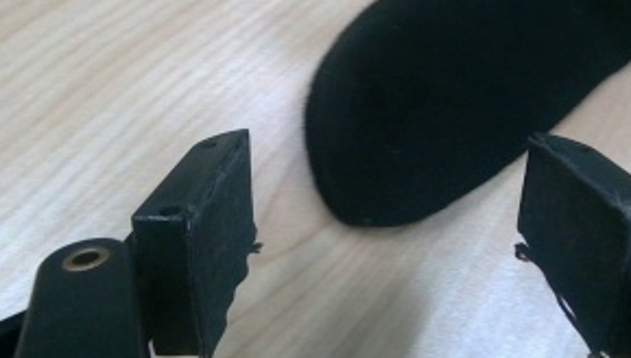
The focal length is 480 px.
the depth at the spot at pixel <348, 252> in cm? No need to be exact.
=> Roughly 13 cm.
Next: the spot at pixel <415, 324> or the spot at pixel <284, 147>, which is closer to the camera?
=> The spot at pixel <415, 324>.
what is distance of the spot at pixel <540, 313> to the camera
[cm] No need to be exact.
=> Roughly 13 cm.
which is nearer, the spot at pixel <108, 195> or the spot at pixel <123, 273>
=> The spot at pixel <123, 273>.
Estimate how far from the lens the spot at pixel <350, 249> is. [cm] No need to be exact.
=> Roughly 13 cm.
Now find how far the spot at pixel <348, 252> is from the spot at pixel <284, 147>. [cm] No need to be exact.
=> Roughly 4 cm.
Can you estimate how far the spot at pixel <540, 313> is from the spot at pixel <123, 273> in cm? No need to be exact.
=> Roughly 11 cm.
